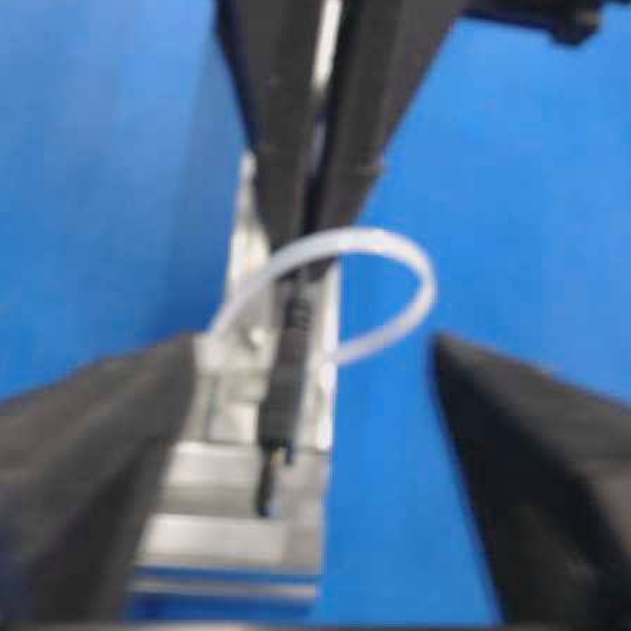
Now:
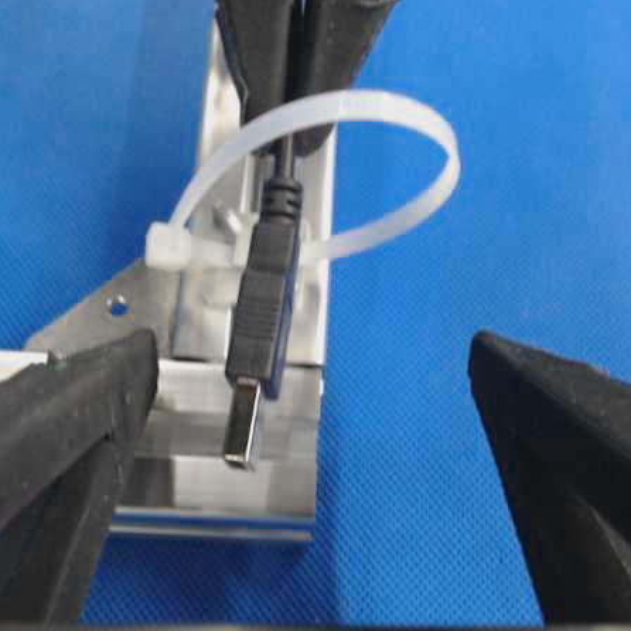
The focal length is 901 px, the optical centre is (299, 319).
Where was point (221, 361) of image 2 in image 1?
[247, 443]
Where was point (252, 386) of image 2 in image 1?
[278, 447]
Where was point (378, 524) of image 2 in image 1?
[372, 590]
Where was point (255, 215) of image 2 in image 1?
[276, 329]
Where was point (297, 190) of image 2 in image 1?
[308, 311]
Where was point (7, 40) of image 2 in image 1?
[72, 195]
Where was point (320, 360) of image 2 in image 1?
[327, 447]
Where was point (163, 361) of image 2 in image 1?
[199, 444]
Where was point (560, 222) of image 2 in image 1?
[523, 346]
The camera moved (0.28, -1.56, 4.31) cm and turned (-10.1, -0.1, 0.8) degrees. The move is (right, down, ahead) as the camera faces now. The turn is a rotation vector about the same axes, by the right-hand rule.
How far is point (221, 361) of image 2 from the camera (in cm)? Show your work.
In image 1: (247, 443)
Lens distortion: small
Without the rotation = (247, 443) rotated by (10.1, 0.1, -0.8) degrees = (250, 284)
Disparity in y = 284 - 361 = -77 px
Pixels from centre = 284 - 319 = -35 px
Depth = (focal length * move down - pixels from centre * move ahead) / disparity = (901 * (-1.56) - (-35) * 4.31) / (-77) = (-1405.56 - (-150.85)) / (-77) = -1254.71 / (-77) = 16.3 cm
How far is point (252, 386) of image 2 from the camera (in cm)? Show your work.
In image 1: (278, 447)
Lens distortion: small
Without the rotation = (278, 447) rotated by (10.1, 0.1, -0.8) degrees = (280, 288)
Disparity in y = 288 - 386 = -98 px
Pixels from centre = 288 - 319 = -31 px
Depth = (focal length * move down - pixels from centre * move ahead) / disparity = (901 * (-1.56) - (-31) * 4.31) / (-98) = (-1405.56 - (-133.61)) / (-98) = -1271.95 / (-98) = 13.0 cm
